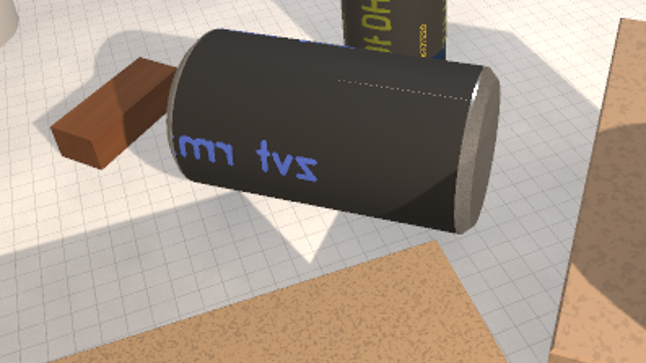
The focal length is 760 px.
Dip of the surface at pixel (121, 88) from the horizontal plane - 0°
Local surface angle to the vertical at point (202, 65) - 68°
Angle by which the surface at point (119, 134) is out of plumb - 0°
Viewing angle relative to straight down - 47°
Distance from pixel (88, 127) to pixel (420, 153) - 6.4 in
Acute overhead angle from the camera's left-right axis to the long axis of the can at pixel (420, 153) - 21°
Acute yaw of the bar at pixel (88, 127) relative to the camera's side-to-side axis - 61°
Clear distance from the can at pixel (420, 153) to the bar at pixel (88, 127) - 1.6 in
